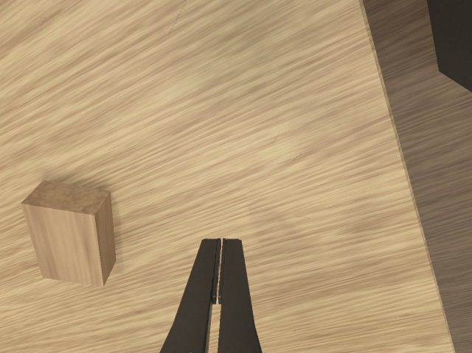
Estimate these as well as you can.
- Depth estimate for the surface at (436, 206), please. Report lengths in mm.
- 1122 mm
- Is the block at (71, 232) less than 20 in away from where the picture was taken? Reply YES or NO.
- YES
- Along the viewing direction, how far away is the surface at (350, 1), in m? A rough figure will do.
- 0.15 m
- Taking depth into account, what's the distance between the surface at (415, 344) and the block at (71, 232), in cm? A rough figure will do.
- 32 cm
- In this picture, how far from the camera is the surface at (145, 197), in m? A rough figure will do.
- 0.22 m
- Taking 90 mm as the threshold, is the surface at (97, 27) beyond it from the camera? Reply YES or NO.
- YES
